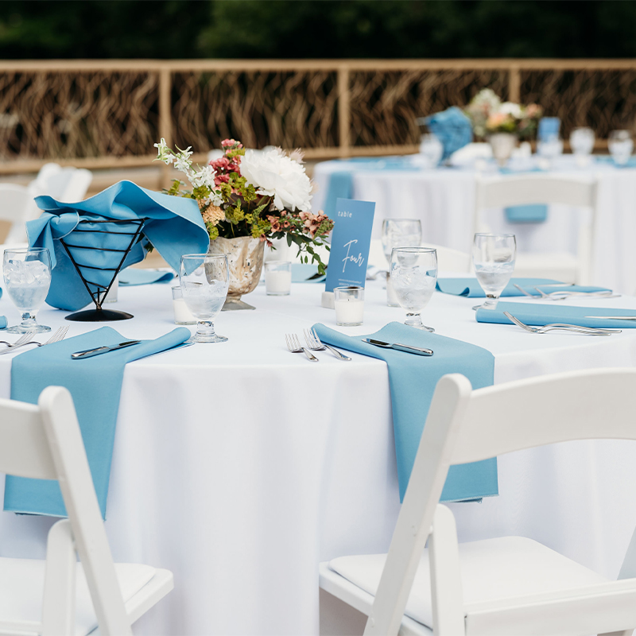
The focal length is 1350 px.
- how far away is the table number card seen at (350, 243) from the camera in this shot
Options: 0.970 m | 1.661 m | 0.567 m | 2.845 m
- 2.845 m
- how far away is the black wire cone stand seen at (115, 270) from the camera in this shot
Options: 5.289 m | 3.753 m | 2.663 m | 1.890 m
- 2.663 m
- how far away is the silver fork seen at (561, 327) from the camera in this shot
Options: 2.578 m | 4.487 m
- 2.578 m
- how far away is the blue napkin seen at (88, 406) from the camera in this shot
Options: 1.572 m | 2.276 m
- 2.276 m
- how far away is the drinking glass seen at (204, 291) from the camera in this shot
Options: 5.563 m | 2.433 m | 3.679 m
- 2.433 m
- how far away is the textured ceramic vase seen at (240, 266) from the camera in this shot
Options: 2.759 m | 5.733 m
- 2.759 m
